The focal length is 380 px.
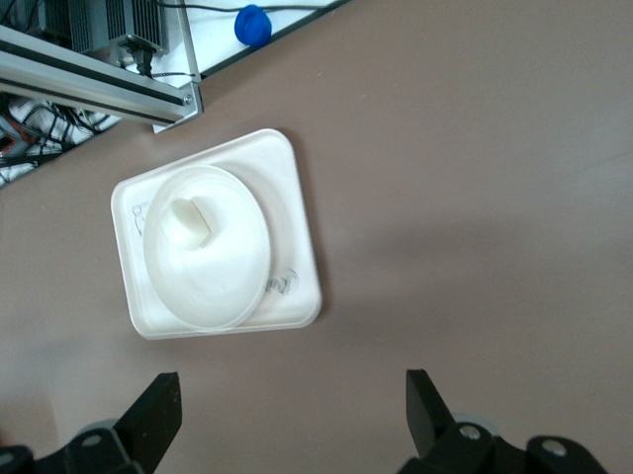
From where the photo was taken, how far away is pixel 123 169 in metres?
0.549

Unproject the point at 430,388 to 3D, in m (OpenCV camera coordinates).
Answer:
(0.038, 0.052, 0.131)

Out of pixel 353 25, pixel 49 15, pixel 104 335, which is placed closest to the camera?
pixel 353 25

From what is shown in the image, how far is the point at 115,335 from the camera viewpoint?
58.5 centimetres

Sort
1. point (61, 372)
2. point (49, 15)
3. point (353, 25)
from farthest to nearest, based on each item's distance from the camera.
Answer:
point (61, 372), point (49, 15), point (353, 25)

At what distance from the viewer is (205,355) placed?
1.643 feet

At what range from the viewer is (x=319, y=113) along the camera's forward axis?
1.325 ft

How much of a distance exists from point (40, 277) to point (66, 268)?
8.5 centimetres

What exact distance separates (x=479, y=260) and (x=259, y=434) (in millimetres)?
336

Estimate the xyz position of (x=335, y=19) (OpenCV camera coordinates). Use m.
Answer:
(0.017, -0.225, 0.388)

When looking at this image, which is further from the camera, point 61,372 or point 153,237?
point 61,372

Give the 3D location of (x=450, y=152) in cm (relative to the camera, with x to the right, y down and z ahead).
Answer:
(12.0, -7.9, 34.8)

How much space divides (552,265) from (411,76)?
210 millimetres

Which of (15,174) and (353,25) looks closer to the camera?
(353,25)

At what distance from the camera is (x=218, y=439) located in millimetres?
499

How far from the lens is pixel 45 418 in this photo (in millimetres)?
690

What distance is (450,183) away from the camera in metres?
0.350

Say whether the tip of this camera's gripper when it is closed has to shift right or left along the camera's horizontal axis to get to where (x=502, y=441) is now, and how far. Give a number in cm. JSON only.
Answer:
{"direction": "right", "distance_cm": 6.2}

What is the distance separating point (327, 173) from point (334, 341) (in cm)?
18.1

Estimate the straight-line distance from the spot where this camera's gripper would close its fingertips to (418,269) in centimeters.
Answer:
23.3

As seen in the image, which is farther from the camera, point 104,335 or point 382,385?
point 104,335

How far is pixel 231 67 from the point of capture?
0.450m

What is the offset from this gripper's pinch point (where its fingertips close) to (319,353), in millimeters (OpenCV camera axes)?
(12, 68, 261)

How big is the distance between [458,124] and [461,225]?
0.091 meters

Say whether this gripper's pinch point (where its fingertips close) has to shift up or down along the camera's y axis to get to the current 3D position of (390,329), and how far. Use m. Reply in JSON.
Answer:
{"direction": "down", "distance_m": 0.032}

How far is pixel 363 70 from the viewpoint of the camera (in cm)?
37.9
